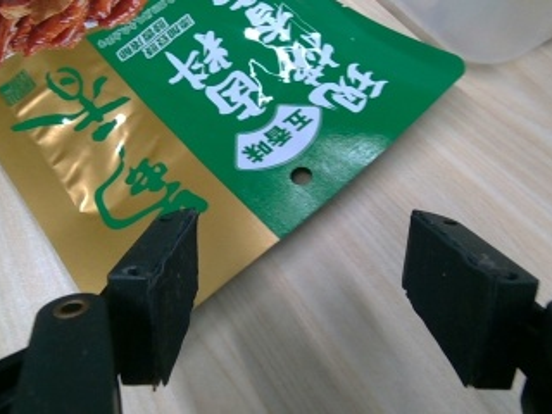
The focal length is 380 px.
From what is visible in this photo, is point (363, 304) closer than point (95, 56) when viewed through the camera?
Yes

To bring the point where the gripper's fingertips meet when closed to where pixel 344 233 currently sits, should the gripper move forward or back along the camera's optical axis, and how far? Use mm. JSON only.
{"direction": "forward", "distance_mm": 24}

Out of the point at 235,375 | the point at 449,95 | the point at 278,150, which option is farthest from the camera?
the point at 449,95

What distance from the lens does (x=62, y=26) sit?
0.164 metres

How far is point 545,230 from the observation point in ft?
0.453

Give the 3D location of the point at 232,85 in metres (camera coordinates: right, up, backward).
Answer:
(-0.018, 0.049, -0.152)

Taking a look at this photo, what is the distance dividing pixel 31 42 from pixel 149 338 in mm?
158

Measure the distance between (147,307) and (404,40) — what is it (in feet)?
0.505

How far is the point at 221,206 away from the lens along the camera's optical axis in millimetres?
134

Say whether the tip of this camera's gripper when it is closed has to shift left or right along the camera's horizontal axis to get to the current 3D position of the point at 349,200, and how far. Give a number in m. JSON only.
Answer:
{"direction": "right", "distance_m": 0.022}

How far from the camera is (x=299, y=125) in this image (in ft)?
0.477

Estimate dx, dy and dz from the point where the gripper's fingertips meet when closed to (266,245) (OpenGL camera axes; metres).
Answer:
(-0.009, -0.005, -0.016)

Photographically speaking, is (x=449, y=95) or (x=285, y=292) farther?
(x=449, y=95)

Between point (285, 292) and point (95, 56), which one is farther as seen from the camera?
point (95, 56)

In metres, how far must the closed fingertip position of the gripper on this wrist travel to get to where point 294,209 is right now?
0.023

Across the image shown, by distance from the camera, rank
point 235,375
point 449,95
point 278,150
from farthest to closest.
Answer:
1. point 449,95
2. point 278,150
3. point 235,375

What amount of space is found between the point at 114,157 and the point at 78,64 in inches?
1.98

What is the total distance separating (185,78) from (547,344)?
14.4cm

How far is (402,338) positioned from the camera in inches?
4.81

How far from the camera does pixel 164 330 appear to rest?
7.1cm

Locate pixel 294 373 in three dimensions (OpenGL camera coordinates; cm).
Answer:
(0.6, -5.2, -11.7)

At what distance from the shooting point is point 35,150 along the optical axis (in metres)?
0.142

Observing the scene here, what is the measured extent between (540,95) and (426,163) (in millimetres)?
64

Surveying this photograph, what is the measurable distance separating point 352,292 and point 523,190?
0.257ft

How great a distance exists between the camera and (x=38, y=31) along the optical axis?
0.531ft

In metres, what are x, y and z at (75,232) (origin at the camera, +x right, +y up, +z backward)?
(-0.072, -0.009, -0.131)

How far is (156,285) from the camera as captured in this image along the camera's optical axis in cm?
6.6
